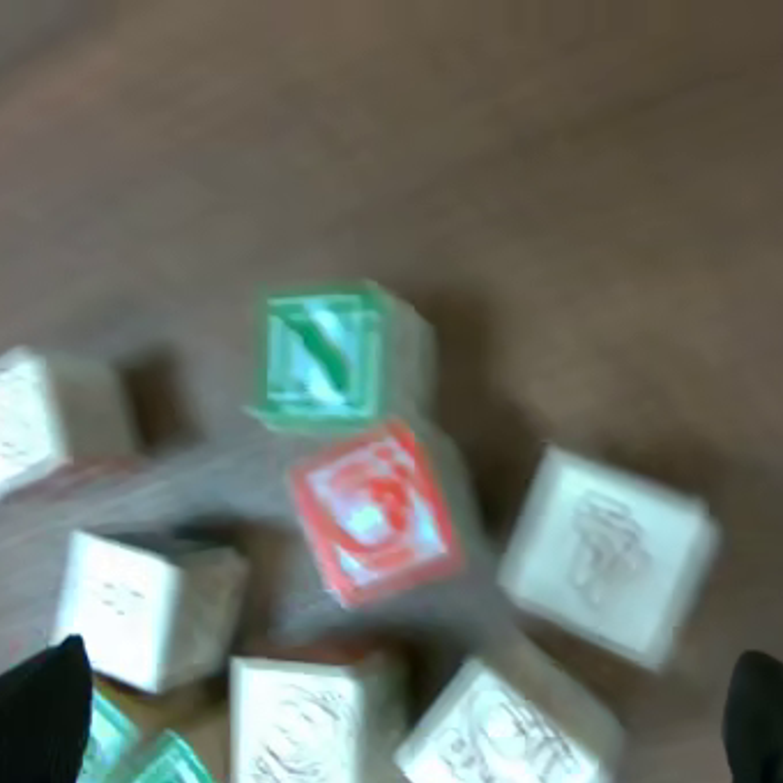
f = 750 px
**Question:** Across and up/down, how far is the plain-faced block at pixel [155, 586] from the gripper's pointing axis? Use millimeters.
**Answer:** 59 left, 38 down

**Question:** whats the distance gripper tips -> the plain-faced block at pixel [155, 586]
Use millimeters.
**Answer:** 99

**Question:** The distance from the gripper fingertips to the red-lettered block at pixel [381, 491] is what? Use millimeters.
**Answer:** 66

